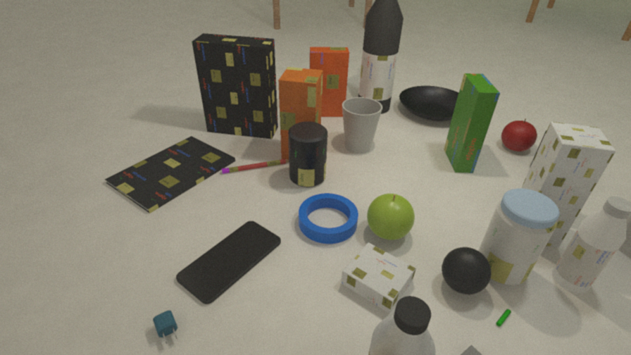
the plug at (165, 324) distance from the phone at (227, 261):
12.8 centimeters.
more remote of the phone at (227, 261) and the plug at (165, 324):
The phone.
depth to the spot at (563, 272):
56.1 centimeters.
the spot at (202, 144) to the book at (169, 173) straight line:
11.9 centimeters.
the spot at (226, 202) range from camera:
70.6 centimeters.
